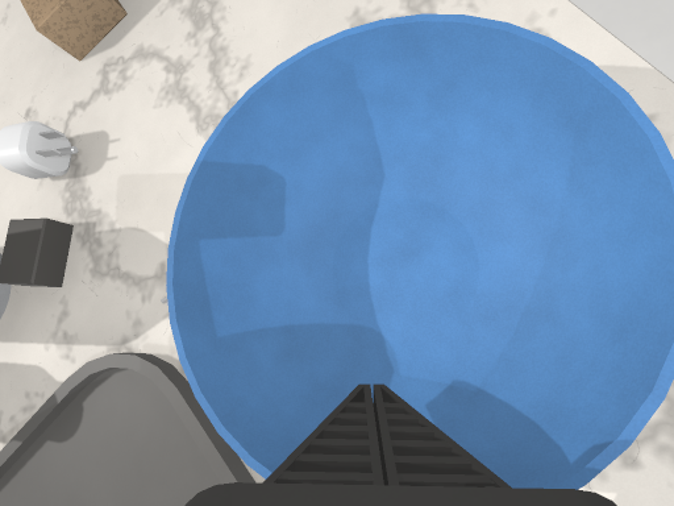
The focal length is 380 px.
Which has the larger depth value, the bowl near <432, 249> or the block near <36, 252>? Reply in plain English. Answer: The block is deeper.
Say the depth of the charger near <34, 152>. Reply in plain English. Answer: Around 9.5 inches.
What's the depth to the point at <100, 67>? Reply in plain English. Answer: It's about 10.9 inches away.
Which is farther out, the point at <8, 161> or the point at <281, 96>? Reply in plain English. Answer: the point at <8, 161>
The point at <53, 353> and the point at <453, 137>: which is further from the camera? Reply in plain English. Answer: The point at <53, 353> lies farther out.
